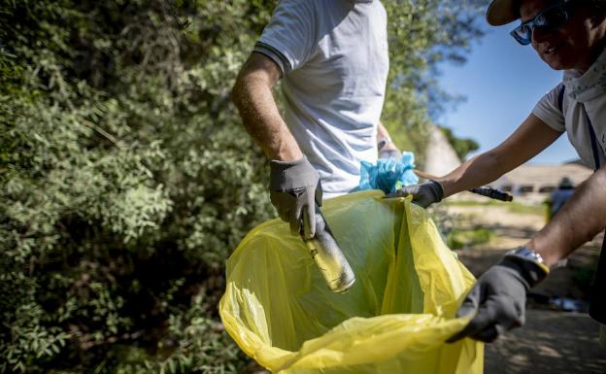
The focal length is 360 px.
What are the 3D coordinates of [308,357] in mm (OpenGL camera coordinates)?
(14, -438, -931)

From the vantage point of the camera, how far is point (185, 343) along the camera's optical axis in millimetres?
3299

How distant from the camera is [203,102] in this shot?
168 inches

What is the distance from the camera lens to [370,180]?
163 centimetres

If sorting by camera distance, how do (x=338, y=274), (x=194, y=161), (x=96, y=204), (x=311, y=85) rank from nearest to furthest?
1. (x=338, y=274)
2. (x=311, y=85)
3. (x=96, y=204)
4. (x=194, y=161)

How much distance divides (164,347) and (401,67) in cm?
397

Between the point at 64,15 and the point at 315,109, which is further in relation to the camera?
the point at 64,15

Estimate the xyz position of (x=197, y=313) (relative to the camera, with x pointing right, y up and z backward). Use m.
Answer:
(-1.05, -1.25, -3.59)

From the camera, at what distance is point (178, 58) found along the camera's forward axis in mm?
4062

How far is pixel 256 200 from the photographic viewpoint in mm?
3709

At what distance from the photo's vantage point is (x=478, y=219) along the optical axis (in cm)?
1444

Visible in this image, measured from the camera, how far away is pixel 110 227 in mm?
3000

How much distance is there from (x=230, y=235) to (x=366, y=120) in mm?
2673

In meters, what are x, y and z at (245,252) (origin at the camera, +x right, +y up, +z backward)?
(-0.23, -0.26, -1.43)

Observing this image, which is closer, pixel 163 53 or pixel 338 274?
pixel 338 274

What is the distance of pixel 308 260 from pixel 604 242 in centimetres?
108

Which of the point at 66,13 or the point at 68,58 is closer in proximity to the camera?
the point at 66,13

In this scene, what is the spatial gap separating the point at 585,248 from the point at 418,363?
10.4 meters

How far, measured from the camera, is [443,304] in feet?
3.20

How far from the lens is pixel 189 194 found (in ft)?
12.5

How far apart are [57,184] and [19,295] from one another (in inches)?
36.6

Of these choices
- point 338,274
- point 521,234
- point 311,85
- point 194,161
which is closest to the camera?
point 338,274

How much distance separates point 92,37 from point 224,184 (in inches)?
80.9
